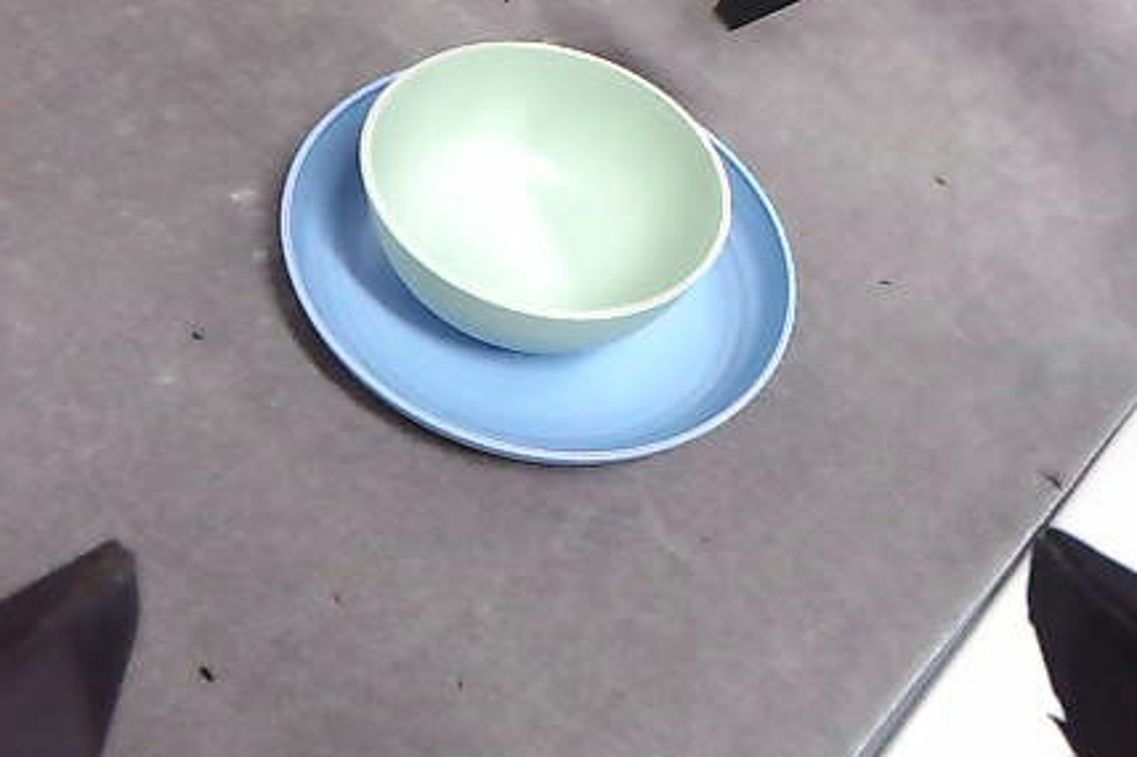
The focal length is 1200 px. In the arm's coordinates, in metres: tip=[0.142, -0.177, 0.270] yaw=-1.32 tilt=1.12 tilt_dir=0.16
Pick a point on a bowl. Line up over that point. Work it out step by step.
Bowl: pixel (540, 189)
Spot straight below the gripper: below the picture
Offset right in the picture ≈ 0.023 m
Offset up in the picture ≈ 0.306 m
Picture right, in the arm's axes = (cos(yaw), sin(yaw)) = (cos(-1.32), sin(-1.32)) = (0.248, -0.969)
Picture up, in the arm's axes = (-sin(yaw), cos(yaw)) = (0.969, 0.248)
Move = offset right × picture right + offset up × picture up = 0.023 × (0.248, -0.969) + 0.306 × (0.969, 0.248) = (0.302, 0.054) m
Goal = tip + move = (0.142, -0.177) + (0.302, 0.054) = (0.444, -0.123) m
Length of the move = √(0.302² + 0.054²) = 0.307 m
Lined up already (within 0.02 m)? 0.307 ≥ 0.02, so no
